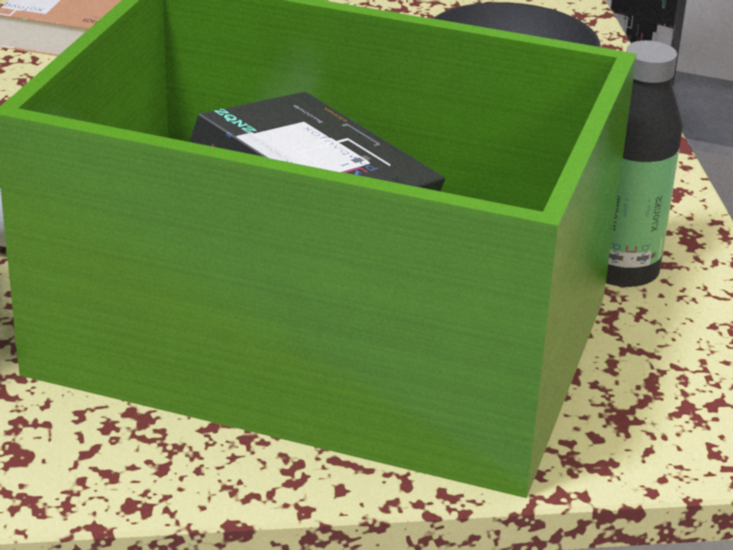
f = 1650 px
Prompt: The bottle seen at 646,169 vs the point at 127,207: is the first one nearer the camera? Answer in JSON.
Response: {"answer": false}

Prompt: The point at 453,429 to the bottle seen at 646,169, how far? (in metres) Answer in JSON.
Response: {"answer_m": 0.233}

Prompt: how far is it the point at 402,9 to the point at 91,89
(in metres) Answer in JSON.
Response: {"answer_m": 0.500}

Prompt: Assess if the point at 91,89 is at a larger distance from the camera than the point at 498,22. Answer in JSON.
Response: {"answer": false}

Prompt: Give me the depth of the point at 515,292. (in metres) Answer in JSON.
Response: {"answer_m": 0.808}

Prompt: Which is farther away in this picture, the point at 402,9 or the point at 453,429? Answer in JSON.
Response: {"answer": "point at 402,9"}

